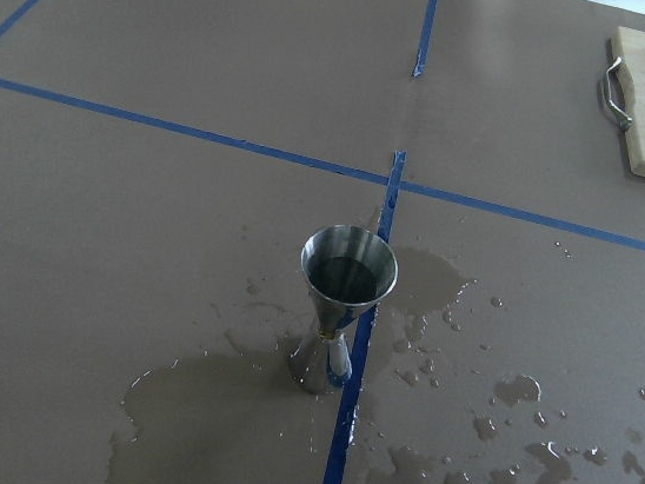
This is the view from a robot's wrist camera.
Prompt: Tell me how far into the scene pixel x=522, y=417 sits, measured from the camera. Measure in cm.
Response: 35.2 cm.

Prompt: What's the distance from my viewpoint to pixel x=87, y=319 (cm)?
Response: Estimated at 35.7 cm.

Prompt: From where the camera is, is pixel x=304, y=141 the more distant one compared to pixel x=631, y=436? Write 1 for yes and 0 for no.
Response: 1

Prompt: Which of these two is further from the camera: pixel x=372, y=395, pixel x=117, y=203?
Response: That's pixel x=117, y=203.

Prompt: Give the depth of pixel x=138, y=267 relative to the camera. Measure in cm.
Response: 38.6 cm or so.

